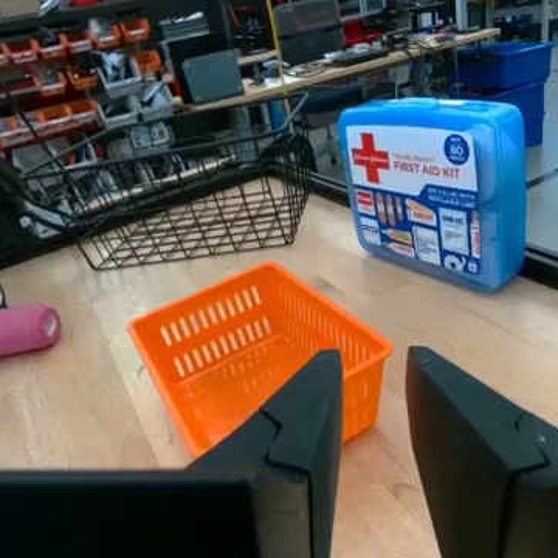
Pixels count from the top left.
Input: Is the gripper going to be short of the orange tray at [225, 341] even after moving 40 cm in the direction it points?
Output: Nope.
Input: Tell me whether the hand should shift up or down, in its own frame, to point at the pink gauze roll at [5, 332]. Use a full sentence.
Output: In the gripper's own frame, pointing straight at the pink gauze roll at [5, 332] requires the gripper to move down.
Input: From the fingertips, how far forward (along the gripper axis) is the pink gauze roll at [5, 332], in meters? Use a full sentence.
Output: For the fingertips to be even with the pink gauze roll at [5, 332], the arm must advance 0.285 m.
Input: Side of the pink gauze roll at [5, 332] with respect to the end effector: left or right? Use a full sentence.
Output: To bring the tool in line with the pink gauze roll at [5, 332], nudge it left.
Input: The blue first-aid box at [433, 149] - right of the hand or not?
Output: Yep.
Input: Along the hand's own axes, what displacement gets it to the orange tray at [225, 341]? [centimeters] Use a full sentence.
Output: In the tool frame, the offset from the fingertips to the orange tray at [225, 341] is 8.1 cm left, 11.1 cm down and 22.9 cm forward.
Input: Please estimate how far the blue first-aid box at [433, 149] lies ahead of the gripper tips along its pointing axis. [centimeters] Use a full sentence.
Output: The forward distance from the fingertips along the approach axis to the blue first-aid box at [433, 149] is 26.7 cm.
